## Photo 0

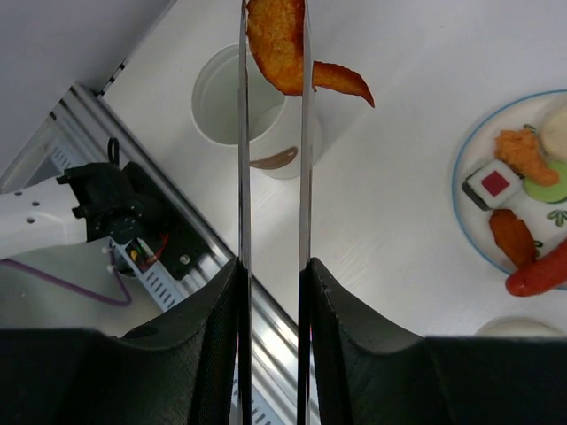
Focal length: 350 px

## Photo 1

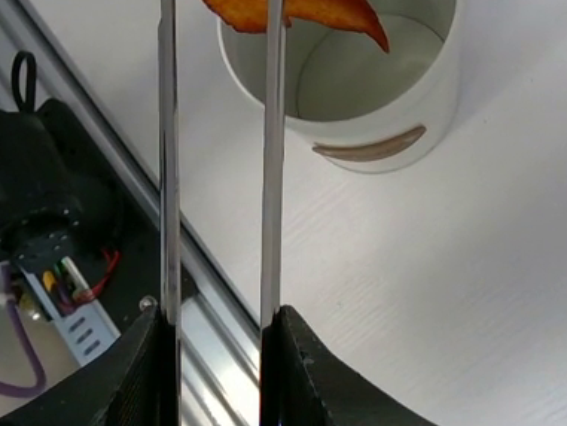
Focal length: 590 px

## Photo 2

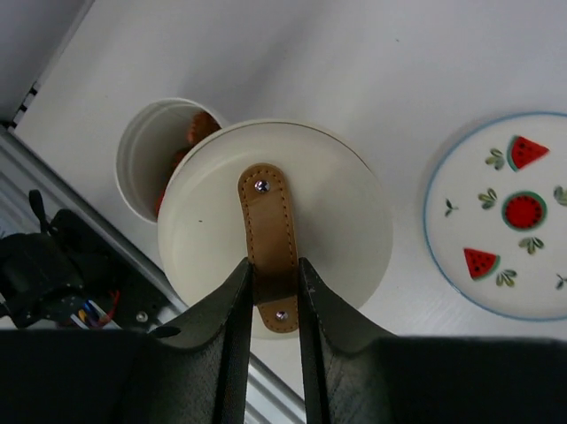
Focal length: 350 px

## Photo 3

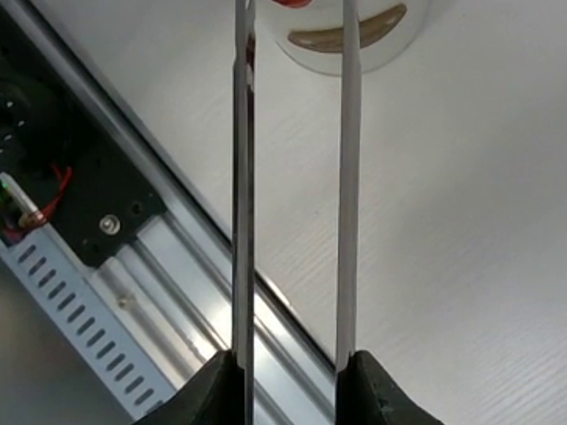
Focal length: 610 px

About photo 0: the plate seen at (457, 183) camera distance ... 38 cm
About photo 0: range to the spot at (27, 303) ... 60 cm
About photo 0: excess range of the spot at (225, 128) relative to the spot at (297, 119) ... 5 cm
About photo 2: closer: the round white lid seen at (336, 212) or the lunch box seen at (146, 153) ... The round white lid
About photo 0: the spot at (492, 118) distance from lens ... 38 cm
